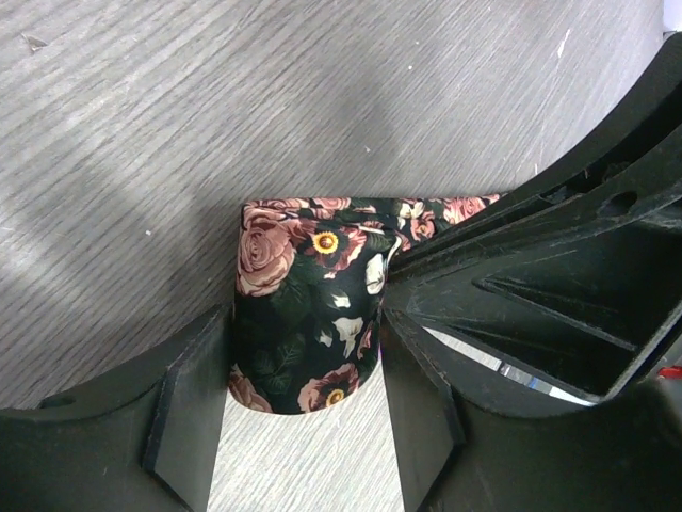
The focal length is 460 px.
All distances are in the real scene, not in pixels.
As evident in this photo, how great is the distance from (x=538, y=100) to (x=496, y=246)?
0.211 m

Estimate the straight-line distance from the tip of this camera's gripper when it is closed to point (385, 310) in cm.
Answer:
2.9

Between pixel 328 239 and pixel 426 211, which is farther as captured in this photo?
pixel 426 211

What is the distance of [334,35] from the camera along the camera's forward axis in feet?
0.550

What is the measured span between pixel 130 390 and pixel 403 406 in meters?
0.061

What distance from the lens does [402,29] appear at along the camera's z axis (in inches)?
7.70

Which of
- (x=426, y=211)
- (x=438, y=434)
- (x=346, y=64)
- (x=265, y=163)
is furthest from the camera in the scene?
(x=426, y=211)

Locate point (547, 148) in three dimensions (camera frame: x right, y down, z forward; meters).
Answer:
(0.147, -0.077, 0.338)

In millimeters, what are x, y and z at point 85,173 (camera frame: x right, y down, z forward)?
(-65, -21, 112)

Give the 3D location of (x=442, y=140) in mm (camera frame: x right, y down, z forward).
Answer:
(50, -58, 233)

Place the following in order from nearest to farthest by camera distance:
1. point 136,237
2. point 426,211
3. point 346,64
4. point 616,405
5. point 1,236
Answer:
point 616,405 < point 1,236 < point 136,237 < point 346,64 < point 426,211

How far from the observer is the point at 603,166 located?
14.4 cm

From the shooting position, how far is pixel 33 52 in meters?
0.100

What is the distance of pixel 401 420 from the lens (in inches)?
4.38

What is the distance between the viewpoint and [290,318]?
120 millimetres

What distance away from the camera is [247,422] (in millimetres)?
167

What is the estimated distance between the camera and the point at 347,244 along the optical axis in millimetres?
123

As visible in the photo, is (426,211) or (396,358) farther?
(426,211)

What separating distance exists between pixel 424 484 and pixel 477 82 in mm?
218

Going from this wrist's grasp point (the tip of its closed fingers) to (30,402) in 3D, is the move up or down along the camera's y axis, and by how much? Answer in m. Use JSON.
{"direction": "down", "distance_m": 0.019}

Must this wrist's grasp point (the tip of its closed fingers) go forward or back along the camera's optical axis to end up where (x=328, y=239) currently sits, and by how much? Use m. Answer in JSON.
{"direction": "back", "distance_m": 0.027}

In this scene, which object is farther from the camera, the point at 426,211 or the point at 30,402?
the point at 426,211

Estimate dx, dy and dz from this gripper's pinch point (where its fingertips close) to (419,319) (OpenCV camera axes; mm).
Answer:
(40, 4, 14)

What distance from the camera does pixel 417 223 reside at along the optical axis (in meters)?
0.212

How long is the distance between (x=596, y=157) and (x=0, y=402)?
0.177 meters

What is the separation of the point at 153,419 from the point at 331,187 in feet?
0.401

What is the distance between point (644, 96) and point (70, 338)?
0.175 m
